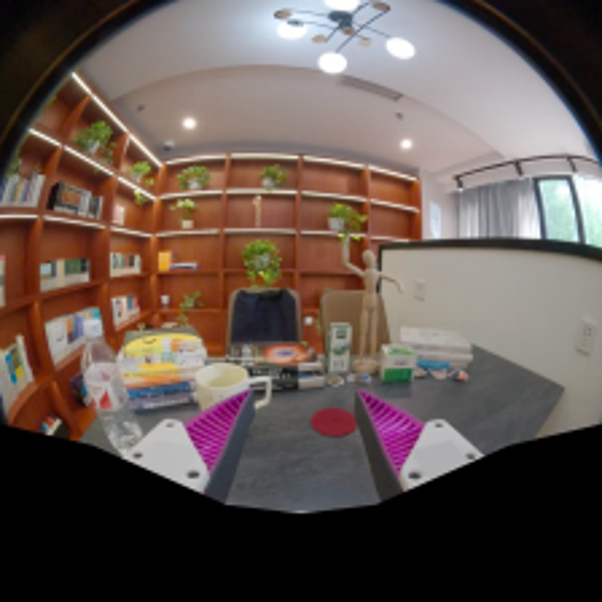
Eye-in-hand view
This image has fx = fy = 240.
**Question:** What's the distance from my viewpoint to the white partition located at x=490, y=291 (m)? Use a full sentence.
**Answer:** Measured from the camera, the white partition located at x=490, y=291 is 0.676 m away.

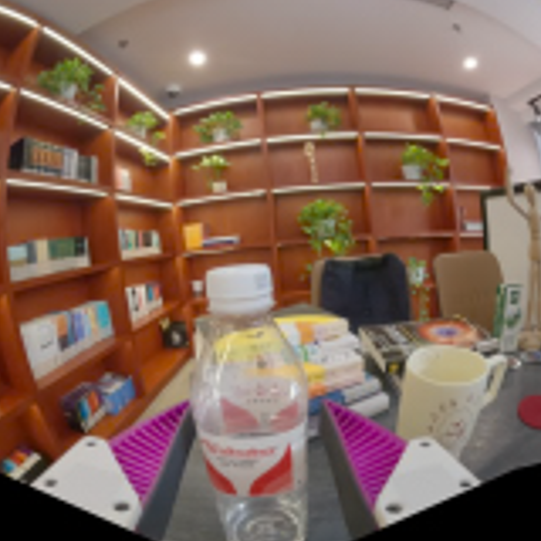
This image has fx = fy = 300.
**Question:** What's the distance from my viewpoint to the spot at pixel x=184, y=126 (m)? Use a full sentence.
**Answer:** Measured from the camera, the spot at pixel x=184, y=126 is 2.508 m away.

